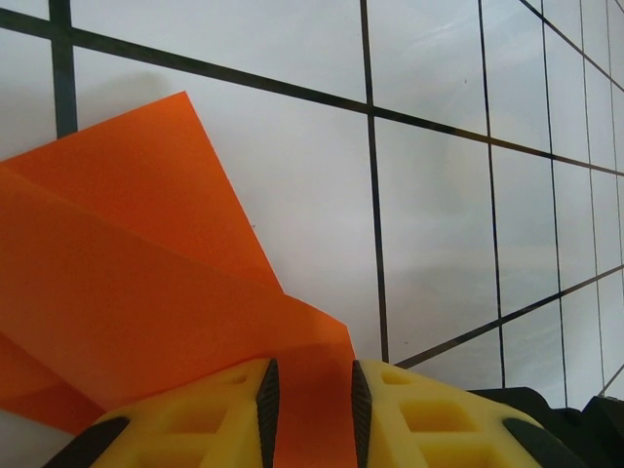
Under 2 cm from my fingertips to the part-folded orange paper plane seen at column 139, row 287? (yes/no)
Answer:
no
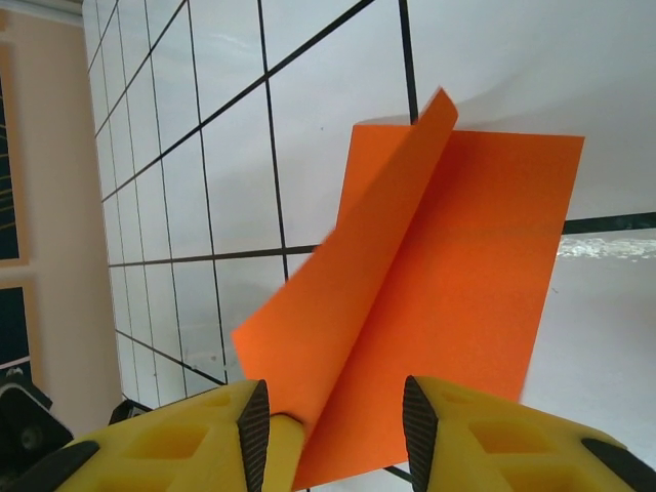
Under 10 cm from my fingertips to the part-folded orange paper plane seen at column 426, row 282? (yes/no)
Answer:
yes
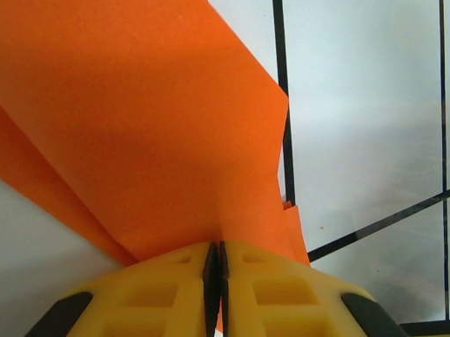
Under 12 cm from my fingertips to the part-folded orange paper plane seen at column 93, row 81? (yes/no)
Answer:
yes
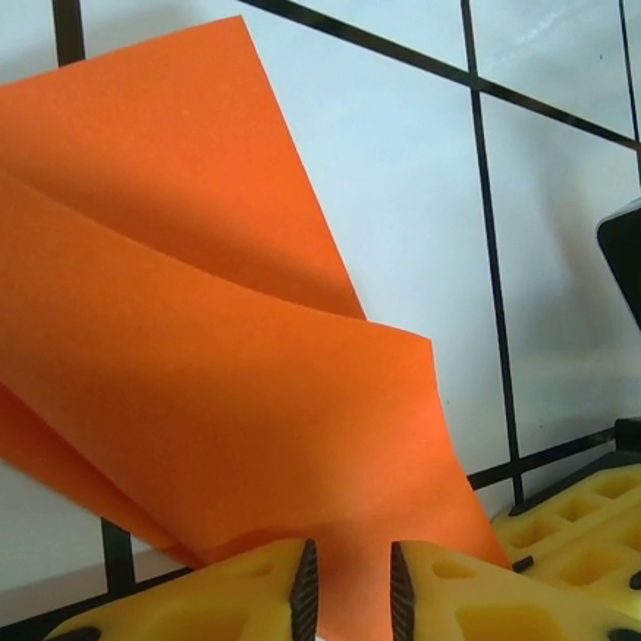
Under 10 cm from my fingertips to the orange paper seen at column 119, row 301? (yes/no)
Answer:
yes
